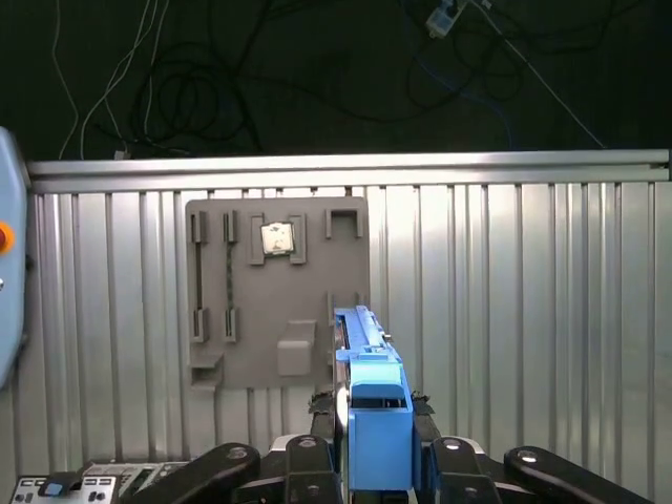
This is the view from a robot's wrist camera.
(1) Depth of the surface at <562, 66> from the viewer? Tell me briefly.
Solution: Roughly 129 cm from the viewpoint.
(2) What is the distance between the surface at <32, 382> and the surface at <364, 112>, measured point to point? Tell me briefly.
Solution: Somewhere around 110 cm.
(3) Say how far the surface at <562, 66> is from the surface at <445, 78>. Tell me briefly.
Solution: Around 37 cm, point to point.
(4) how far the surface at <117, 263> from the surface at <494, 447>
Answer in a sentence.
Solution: My estimate is 49 cm.
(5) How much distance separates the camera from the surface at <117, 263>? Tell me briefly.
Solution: About 48 cm from the camera.
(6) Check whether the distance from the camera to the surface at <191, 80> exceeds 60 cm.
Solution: Yes.
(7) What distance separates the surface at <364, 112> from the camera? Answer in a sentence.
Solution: That's 130 cm.
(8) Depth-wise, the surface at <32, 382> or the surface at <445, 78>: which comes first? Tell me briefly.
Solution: The surface at <32, 382>, by the look of it.
